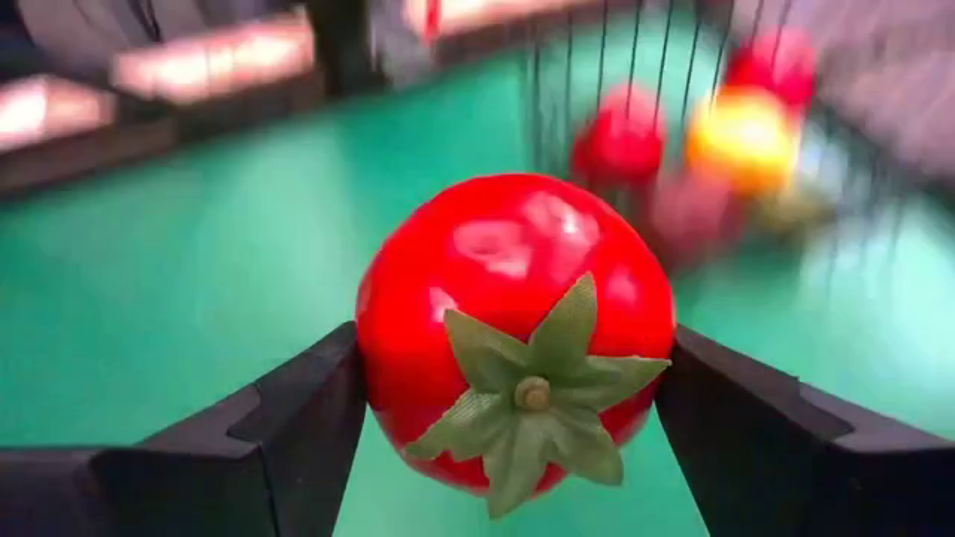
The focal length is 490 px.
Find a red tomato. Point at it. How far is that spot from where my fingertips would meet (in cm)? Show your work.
Where the fingertips would meet: at (523, 348), depth ≈ 10.9 cm
Red tomato: at (515, 233), depth ≈ 8.5 cm
Ahead = object depth - fingertip depth = 8.5 - 10.9 = -2.4 cm
Right of the fingertips ≈ -0.4 cm
Down from the fingertips ≈ -2.4 cm
Distance = √(ahead² + right² + down²) = √((-2.4)² + (-0.4)² + (-2.4)²) = 3.4 cm
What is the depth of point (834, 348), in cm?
29.9
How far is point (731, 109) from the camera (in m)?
0.330
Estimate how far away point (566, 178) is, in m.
0.376
